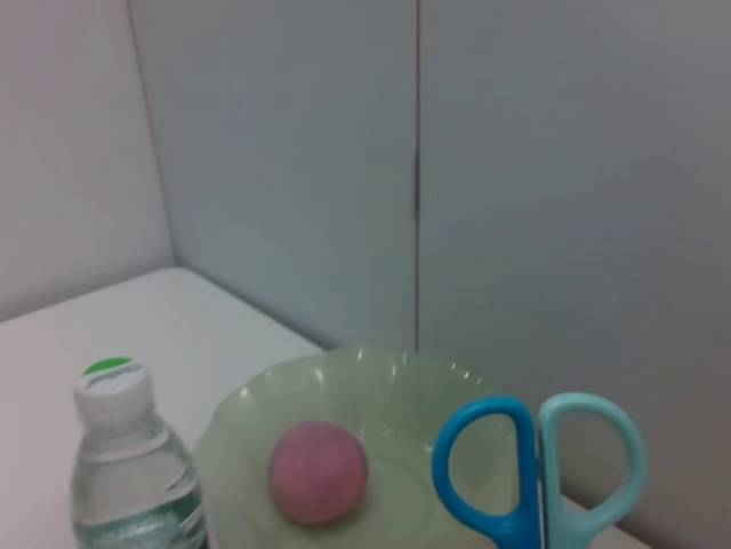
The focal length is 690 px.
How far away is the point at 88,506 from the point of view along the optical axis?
307 millimetres

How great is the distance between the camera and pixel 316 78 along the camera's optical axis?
54.6cm

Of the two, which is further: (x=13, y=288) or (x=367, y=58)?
(x=13, y=288)

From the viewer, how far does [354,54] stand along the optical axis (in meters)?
0.506

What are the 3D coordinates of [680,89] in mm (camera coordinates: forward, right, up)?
(347, 152, 93)

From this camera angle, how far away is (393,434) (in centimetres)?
52.4

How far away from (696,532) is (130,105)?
663 millimetres

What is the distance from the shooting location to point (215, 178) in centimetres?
71.4

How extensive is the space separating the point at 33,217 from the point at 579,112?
580mm

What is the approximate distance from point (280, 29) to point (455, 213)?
215 millimetres

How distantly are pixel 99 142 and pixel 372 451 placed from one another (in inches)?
18.34

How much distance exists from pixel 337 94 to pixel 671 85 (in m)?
0.259

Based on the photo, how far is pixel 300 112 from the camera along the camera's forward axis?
1.886 ft

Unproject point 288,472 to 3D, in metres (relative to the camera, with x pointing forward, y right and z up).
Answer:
(0.433, -0.053, -0.123)

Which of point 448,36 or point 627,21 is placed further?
point 448,36

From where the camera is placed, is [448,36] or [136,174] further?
[136,174]

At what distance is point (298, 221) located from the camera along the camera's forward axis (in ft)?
2.065

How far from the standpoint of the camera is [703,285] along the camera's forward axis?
370mm

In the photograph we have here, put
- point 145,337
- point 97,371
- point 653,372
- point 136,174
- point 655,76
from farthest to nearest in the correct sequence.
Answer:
point 136,174, point 145,337, point 653,372, point 655,76, point 97,371

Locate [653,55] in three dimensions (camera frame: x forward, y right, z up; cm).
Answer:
(35.1, 14.1, 11.1)

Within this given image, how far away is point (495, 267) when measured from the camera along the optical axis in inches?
18.65

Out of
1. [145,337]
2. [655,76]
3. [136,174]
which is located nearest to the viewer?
[655,76]
